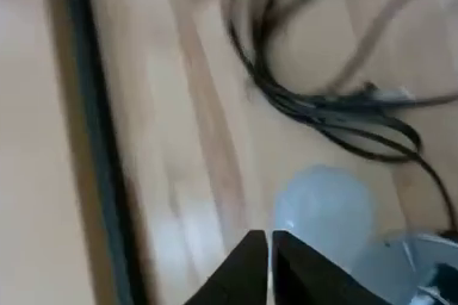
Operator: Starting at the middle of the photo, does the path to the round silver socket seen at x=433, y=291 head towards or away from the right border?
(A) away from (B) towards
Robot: (B)
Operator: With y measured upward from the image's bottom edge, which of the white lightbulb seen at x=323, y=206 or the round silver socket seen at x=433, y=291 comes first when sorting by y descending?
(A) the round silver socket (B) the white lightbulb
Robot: (B)
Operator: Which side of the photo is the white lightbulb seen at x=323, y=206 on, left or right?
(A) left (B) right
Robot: (B)
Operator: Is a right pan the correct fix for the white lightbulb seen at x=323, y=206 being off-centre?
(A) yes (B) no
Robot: (A)
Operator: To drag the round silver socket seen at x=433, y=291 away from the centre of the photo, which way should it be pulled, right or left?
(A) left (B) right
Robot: (B)
